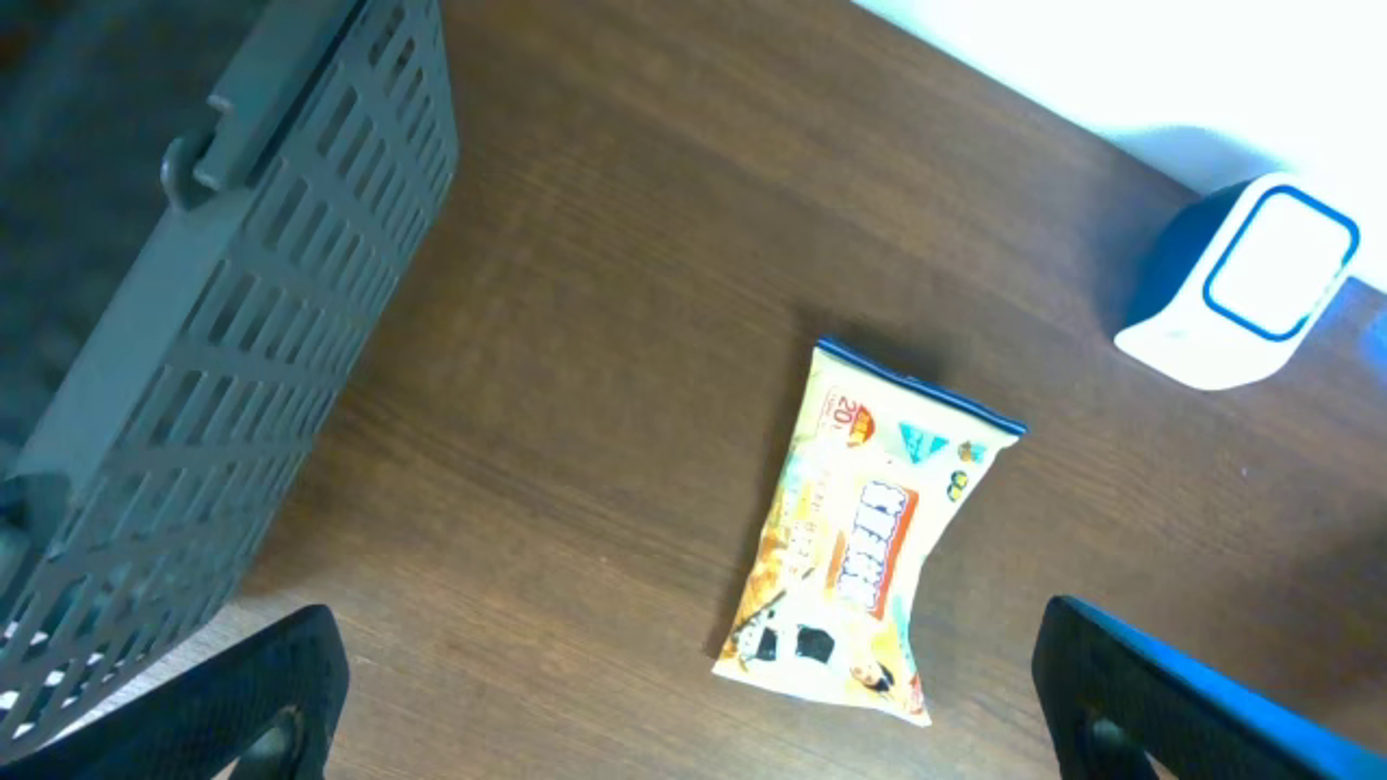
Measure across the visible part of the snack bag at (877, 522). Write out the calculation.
Actual span ≈ 20.5 cm
Edge pixels: (821, 700), (922, 382)
Apparent span = √((922 − 821)² + (700 − 382)²) = 334 px
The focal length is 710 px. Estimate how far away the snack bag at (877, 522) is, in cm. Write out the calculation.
Depth = focal length × actual span / apparent span = 710 × 20.5 / 334 = 43.6 cm
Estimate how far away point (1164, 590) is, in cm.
49.6
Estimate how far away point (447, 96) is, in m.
0.354
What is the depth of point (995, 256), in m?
0.502
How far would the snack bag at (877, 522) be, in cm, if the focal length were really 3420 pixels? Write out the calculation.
Depth = focal length × actual span / apparent span = 3420 × 20.5 / 334 = 209.9 cm
